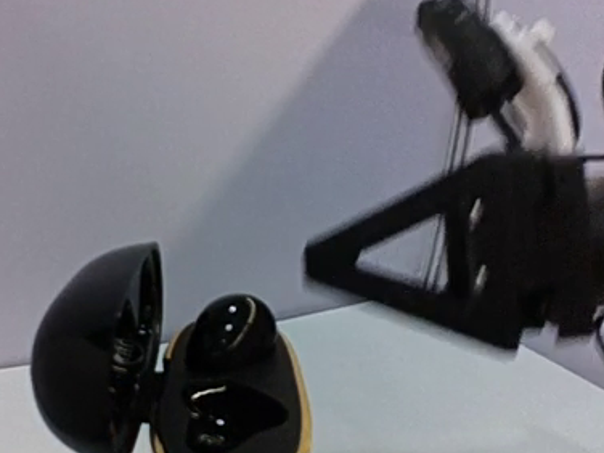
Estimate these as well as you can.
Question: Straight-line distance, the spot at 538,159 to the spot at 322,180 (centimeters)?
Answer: Just about 67cm.

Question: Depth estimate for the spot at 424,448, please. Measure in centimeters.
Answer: Roughly 60cm.

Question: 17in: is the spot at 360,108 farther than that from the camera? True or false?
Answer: True.

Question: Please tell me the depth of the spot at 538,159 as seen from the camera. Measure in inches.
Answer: Roughly 7in from the viewpoint.

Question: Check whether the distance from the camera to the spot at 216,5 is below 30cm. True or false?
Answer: False.

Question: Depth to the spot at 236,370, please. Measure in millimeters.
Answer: I'd say 82mm.

